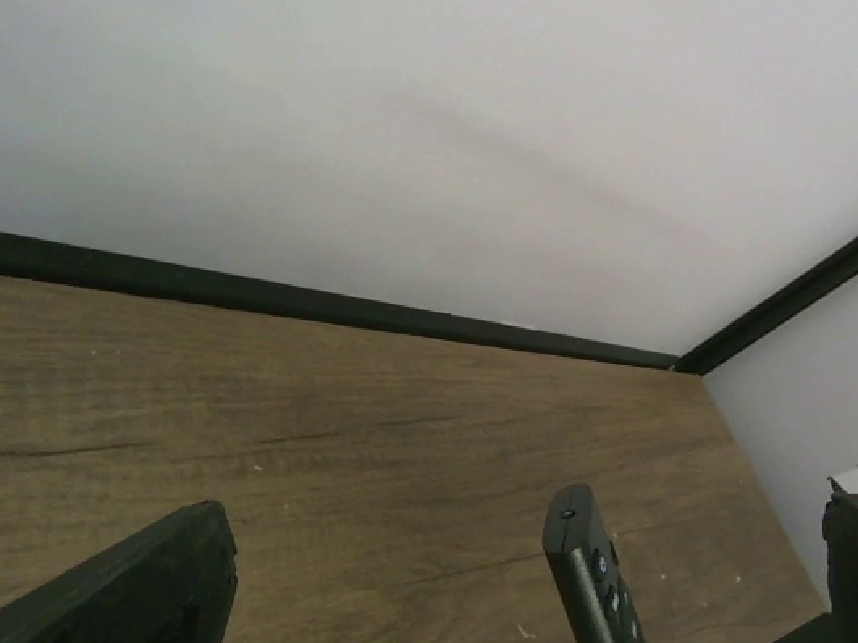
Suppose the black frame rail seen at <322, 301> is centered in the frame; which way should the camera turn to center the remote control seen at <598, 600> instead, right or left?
Right

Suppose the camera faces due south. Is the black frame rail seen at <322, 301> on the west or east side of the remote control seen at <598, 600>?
East

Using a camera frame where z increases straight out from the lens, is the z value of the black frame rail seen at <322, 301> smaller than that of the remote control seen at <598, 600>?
No

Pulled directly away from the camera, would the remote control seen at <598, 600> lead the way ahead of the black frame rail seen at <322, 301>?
No

